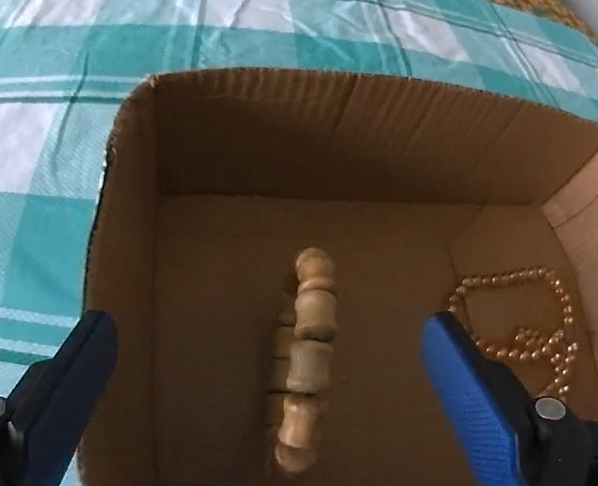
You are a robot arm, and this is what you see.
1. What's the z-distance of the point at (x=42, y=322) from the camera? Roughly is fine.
192 mm
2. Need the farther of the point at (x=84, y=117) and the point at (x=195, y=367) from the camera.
the point at (x=84, y=117)
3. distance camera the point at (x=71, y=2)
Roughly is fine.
315 mm
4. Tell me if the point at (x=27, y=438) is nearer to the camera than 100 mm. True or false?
true
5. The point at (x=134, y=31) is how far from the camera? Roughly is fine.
308 mm
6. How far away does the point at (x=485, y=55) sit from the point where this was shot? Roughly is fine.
392 mm
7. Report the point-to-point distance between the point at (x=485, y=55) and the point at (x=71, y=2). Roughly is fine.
400 mm
